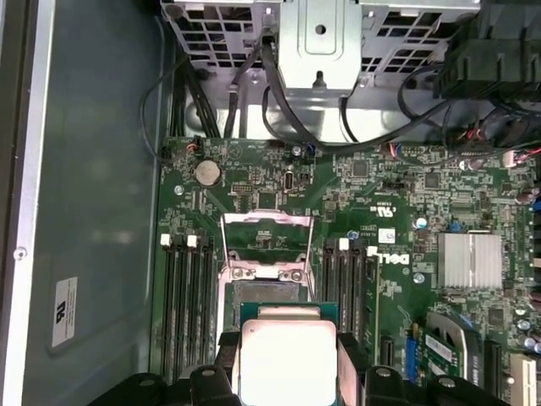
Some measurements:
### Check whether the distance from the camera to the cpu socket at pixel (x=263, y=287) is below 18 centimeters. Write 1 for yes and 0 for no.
0

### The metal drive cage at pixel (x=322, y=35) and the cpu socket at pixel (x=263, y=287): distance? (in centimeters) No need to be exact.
18

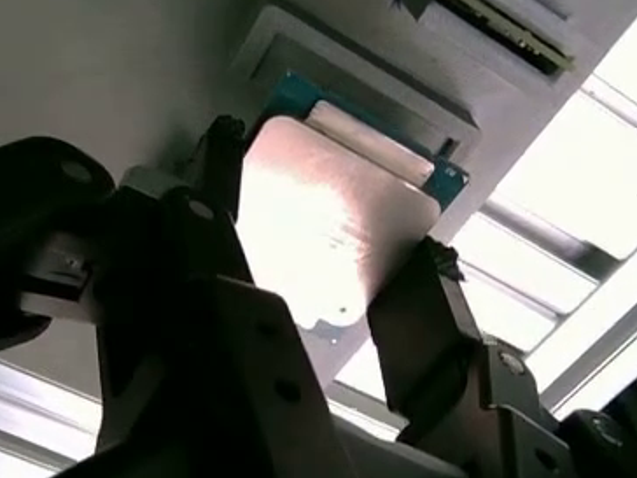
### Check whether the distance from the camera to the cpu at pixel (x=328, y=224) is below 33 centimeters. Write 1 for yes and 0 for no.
1

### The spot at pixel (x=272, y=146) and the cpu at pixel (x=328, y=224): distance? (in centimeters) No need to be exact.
2

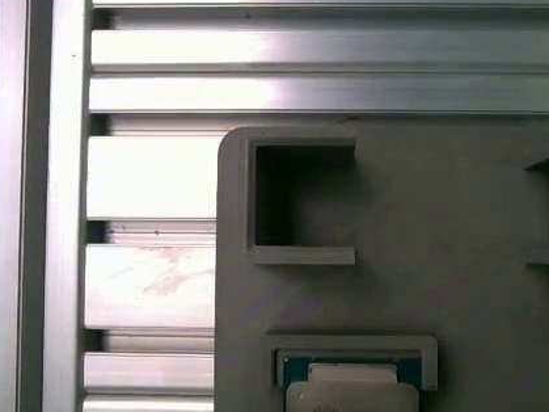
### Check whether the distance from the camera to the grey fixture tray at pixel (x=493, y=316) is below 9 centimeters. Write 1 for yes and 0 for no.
0

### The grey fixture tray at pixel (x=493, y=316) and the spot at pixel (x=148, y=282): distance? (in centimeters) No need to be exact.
12

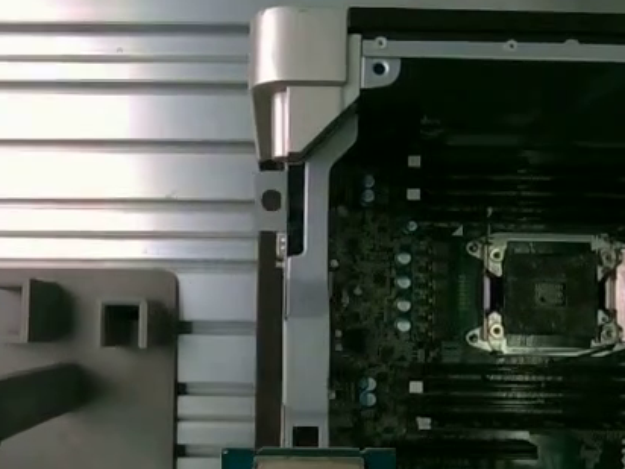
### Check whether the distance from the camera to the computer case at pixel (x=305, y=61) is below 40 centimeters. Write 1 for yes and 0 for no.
1

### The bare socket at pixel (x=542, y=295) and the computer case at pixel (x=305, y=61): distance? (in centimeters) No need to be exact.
23

